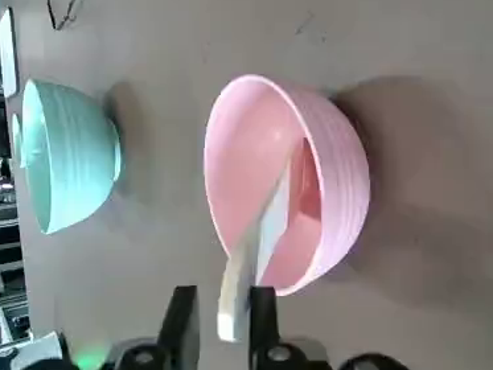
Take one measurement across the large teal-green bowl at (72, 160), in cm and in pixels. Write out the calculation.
Actual size ≈ 16.7 cm
Opposite edges: (67, 87), (74, 223)
Apparent size = √((74 − 67)² + (223 − 87)²) = 136 px
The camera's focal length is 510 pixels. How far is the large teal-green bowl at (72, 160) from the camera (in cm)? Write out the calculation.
Distance = focal length × actual size / apparent size = 510 × 16.7 / 136 = 62.6 cm
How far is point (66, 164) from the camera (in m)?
0.585
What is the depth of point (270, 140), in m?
0.327
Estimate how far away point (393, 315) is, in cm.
27.7
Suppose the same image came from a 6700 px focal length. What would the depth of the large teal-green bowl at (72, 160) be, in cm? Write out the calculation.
Distance = focal length × actual size / apparent size = 6700 × 16.7 / 136 = 822.7 cm
